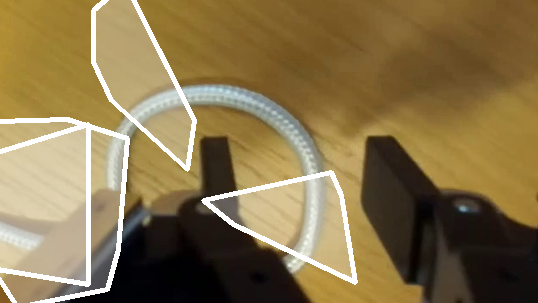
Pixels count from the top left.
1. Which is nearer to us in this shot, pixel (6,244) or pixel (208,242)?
pixel (208,242)
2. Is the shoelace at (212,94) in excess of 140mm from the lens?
yes
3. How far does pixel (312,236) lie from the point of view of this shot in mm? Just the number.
211
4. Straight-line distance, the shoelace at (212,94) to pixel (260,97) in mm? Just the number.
15
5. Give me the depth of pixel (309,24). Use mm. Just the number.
192
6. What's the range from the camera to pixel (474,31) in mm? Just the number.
193
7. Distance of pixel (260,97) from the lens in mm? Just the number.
198
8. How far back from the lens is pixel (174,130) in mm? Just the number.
203
